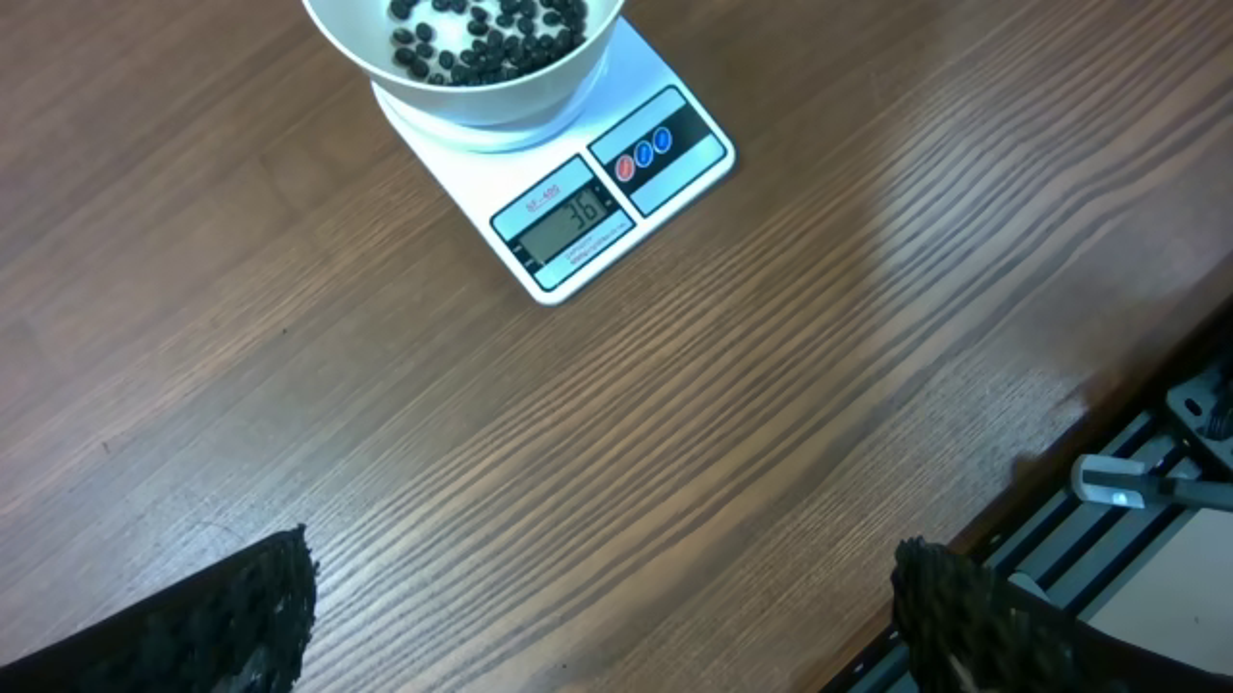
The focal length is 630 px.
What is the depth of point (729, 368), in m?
0.37
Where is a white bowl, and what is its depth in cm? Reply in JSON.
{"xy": [476, 106], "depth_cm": 29.9}
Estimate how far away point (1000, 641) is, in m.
0.07
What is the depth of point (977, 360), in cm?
37.6
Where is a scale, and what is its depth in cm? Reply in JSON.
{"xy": [567, 183], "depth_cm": 36.3}
